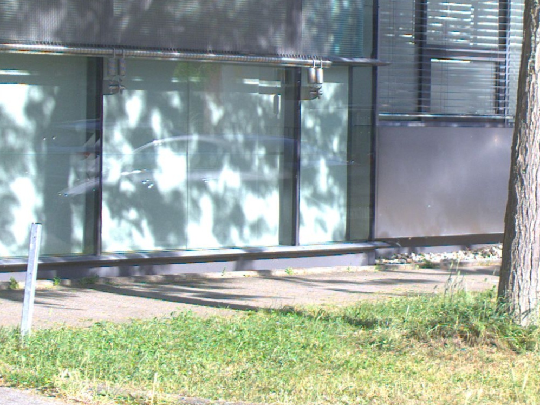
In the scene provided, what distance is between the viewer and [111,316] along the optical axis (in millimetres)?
12982

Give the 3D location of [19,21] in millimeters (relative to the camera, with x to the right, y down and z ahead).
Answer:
(-1916, -1371, 14122)

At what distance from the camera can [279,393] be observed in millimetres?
10115

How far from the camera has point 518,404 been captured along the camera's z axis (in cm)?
1014

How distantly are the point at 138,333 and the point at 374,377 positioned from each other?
1.88m

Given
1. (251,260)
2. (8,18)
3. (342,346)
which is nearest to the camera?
(342,346)

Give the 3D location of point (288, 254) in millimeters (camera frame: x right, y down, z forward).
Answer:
(158, 448, 16152)

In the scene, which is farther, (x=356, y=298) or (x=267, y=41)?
(x=267, y=41)

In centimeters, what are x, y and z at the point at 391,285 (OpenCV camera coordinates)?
(103, 70, 1571)

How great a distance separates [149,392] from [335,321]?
2984 millimetres

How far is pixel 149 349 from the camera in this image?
11312 millimetres

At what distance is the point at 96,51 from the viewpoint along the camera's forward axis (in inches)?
572

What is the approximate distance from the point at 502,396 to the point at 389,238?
670 centimetres

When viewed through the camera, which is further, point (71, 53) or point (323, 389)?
point (71, 53)

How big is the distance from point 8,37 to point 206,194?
2681 millimetres

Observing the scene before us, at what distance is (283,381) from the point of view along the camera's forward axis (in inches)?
409

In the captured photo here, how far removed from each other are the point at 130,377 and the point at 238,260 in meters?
5.62

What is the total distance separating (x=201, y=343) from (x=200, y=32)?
14.3ft

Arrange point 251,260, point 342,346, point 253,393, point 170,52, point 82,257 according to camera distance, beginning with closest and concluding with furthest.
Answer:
point 253,393 → point 342,346 → point 170,52 → point 251,260 → point 82,257

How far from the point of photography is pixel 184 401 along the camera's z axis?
32.1 ft

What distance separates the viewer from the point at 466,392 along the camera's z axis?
10.4 m

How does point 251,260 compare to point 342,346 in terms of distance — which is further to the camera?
point 251,260

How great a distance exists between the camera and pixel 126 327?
12206 mm
